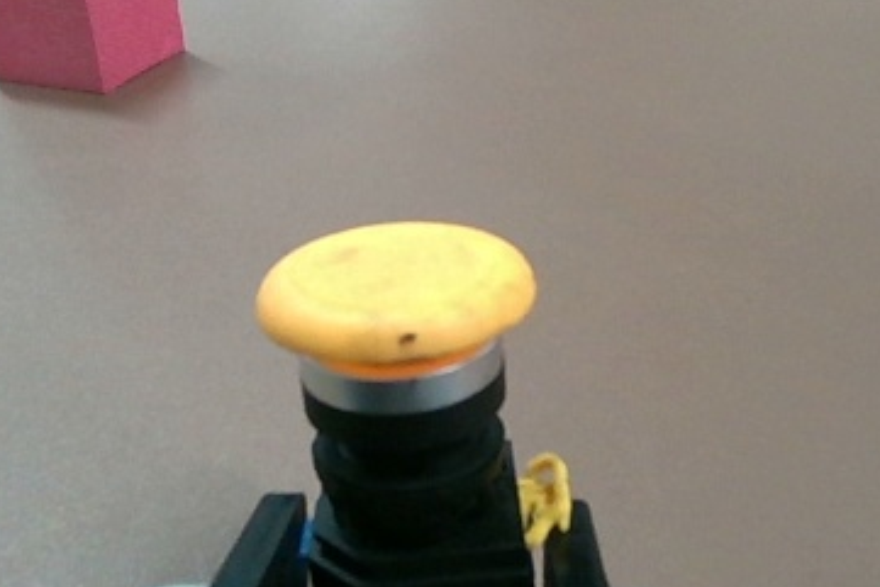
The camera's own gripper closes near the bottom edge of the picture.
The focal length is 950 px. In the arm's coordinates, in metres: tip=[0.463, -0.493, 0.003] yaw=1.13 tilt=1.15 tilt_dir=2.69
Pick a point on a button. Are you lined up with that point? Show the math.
Button: at (396, 305)
Spot straight below the gripper: (423, 584)
Gap right in the image ≈ -0.001 m
Gap up in the image ≈ -0.012 m, after correcting for the viewing angle (in raw pixels, the point is above the landing spot)
Image right, in the arm's axes = (cos(yaw), sin(yaw)) = (cos(1.13), sin(1.13)) = (0.427, 0.904)
Image up, in the arm's axes = (-sin(yaw), cos(yaw)) = (-0.904, 0.427)
Move = gap right · image right + gap up · image up = -0.001 · (0.427, 0.904) + (-0.012) · (-0.904, 0.427) = (0.010, -0.006) m
Target = tip + move = (0.463, -0.493) + (0.010, -0.006) = (0.473, -0.499) m
Length of the move = √(0.010² + (-0.006)²) = 0.012 m
Lined up (within 0.02 m)? 0.012 < 0.02, so yes
